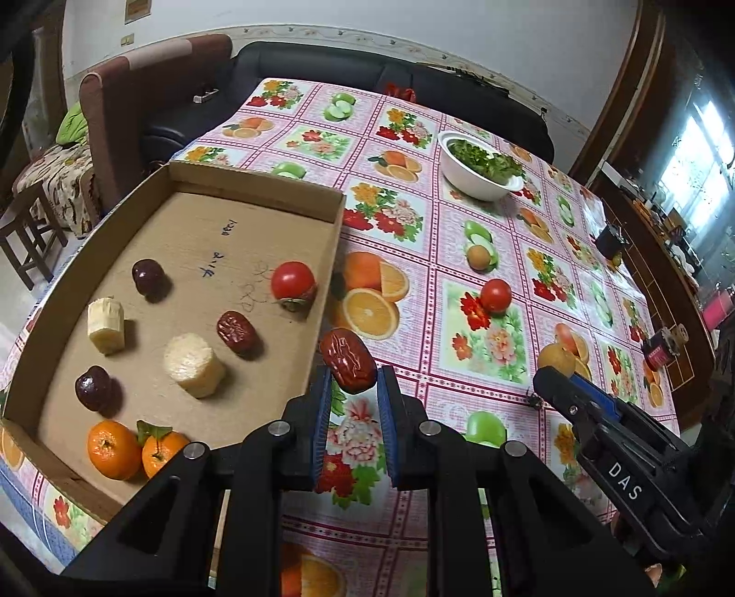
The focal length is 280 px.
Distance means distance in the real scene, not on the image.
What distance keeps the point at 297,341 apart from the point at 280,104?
44.5 cm

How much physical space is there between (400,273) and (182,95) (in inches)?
60.02

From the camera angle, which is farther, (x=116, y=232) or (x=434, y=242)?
(x=434, y=242)

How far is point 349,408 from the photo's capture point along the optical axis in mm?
177

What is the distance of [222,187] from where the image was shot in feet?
0.84

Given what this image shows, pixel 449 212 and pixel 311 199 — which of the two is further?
pixel 449 212

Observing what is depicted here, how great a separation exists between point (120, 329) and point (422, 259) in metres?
0.27

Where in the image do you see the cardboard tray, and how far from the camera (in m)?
[257,188], 0.256 m

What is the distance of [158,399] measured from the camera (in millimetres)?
143

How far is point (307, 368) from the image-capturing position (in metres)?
0.15

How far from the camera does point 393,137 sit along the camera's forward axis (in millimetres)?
418

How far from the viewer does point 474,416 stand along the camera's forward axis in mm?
189

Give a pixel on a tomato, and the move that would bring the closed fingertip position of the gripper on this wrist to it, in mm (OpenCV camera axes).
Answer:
(293,281), offset (-41, -48, 63)

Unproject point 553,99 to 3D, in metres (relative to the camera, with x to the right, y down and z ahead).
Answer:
(1.228, -1.237, 1.067)

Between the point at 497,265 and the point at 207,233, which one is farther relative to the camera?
the point at 497,265

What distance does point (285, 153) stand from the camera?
0.34 m

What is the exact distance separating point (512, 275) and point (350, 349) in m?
0.26

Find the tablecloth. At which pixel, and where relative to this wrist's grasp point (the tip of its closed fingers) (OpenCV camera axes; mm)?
(483, 349), offset (114, 8, 97)

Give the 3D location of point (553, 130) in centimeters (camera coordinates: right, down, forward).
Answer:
(115.7, -98.8, 110.6)

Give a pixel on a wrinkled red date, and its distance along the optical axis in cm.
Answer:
[348, 366], 11.9 cm

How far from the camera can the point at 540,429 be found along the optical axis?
0.19 m
